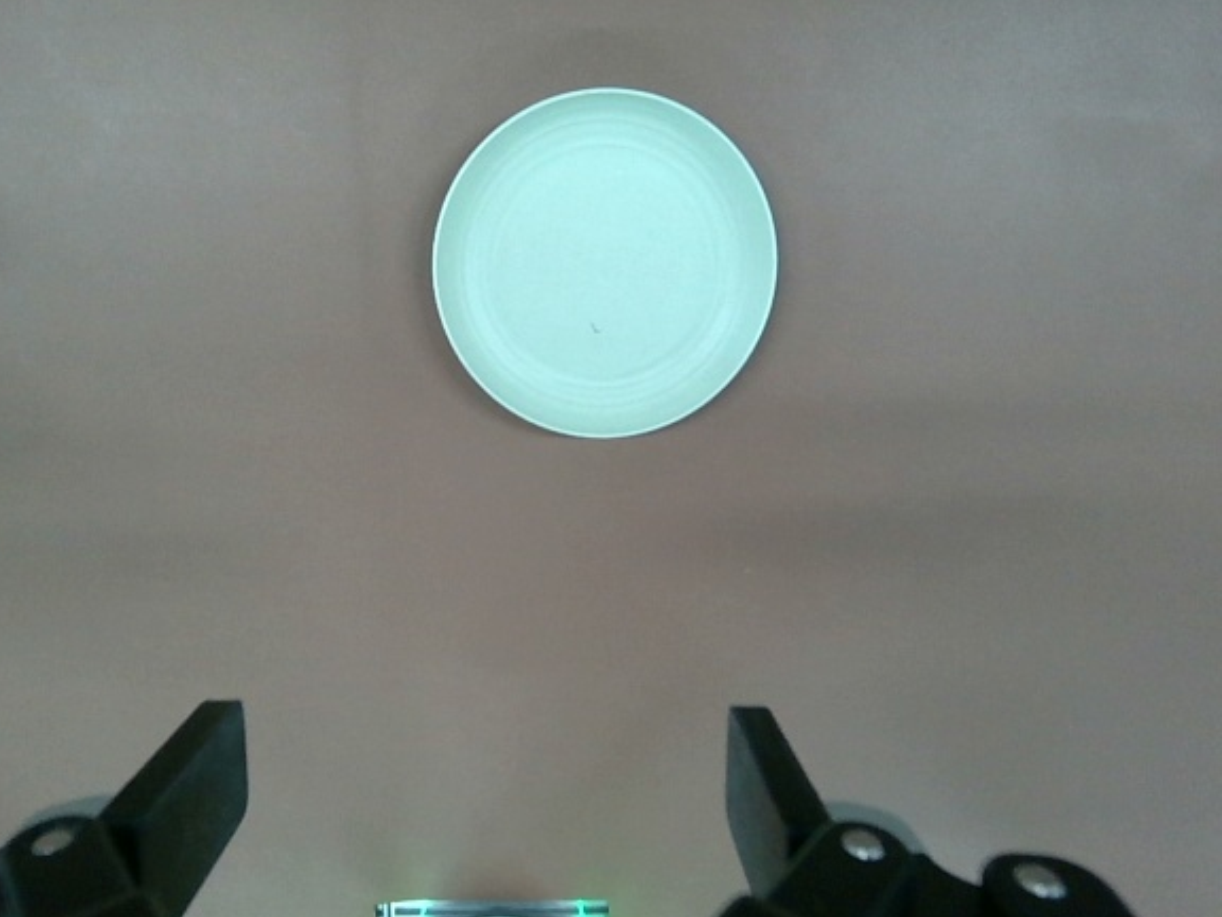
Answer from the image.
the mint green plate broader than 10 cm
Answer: yes
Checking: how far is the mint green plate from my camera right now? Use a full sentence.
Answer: In this image, the depth of the mint green plate is roughly 55.5 cm.
